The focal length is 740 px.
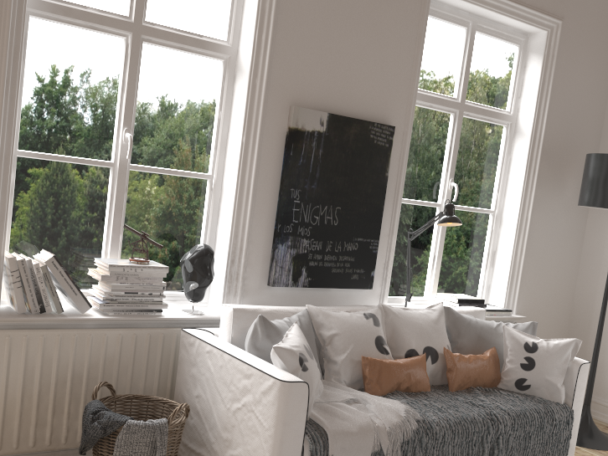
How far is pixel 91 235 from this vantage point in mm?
3421

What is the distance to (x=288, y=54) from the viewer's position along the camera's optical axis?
368cm

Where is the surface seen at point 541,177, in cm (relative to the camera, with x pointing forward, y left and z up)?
(495, -157, 33)

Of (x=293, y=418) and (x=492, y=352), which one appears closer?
(x=293, y=418)

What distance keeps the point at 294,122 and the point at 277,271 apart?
75cm

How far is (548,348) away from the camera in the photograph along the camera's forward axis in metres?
3.78

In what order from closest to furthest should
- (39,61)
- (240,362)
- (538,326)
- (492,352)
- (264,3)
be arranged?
(240,362) → (39,61) → (264,3) → (492,352) → (538,326)

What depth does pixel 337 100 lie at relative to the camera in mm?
3888

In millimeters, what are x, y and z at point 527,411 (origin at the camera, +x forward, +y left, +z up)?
(3557, -1075, -884)

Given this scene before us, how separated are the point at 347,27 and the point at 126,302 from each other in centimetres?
180

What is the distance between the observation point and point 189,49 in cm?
358

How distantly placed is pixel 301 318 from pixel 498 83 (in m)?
2.40

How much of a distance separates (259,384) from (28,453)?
1.14 m

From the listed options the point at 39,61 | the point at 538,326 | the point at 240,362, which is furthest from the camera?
the point at 538,326

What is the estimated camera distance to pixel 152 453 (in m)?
2.83

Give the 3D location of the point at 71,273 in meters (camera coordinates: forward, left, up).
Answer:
(3.39, 1.07, -0.21)

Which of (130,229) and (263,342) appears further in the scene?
(130,229)

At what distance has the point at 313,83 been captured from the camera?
3787 millimetres

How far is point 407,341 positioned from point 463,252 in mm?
1423

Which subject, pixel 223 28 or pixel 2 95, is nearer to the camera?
pixel 2 95

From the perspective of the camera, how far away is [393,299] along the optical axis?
180 inches

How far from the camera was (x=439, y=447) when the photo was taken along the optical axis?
3163mm

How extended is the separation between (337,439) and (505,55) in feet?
10.1
